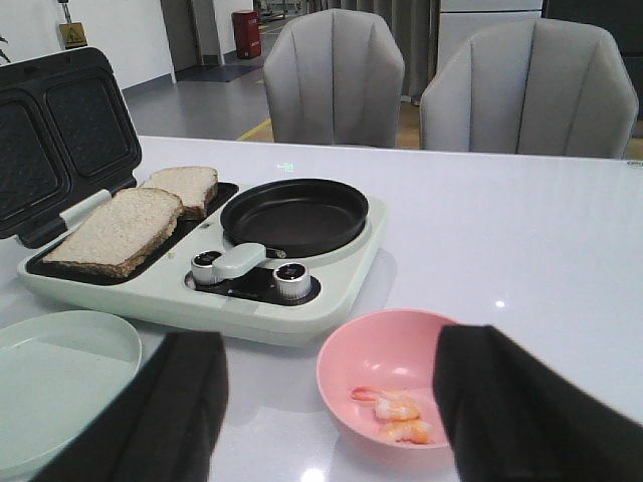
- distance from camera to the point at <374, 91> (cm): 171.5
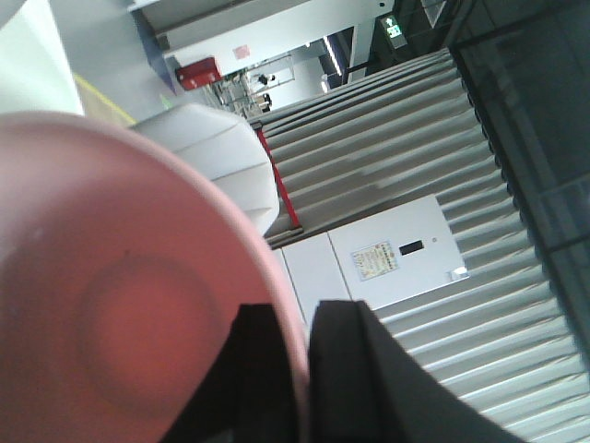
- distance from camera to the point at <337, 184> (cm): 382.2
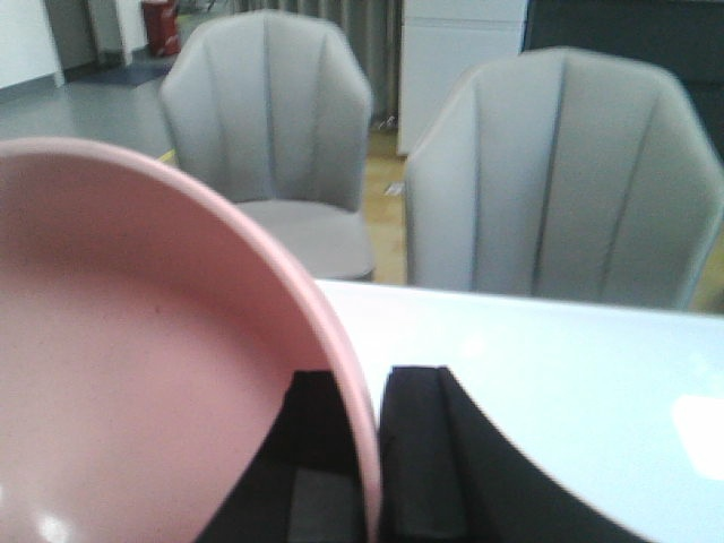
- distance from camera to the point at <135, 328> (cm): 15.2
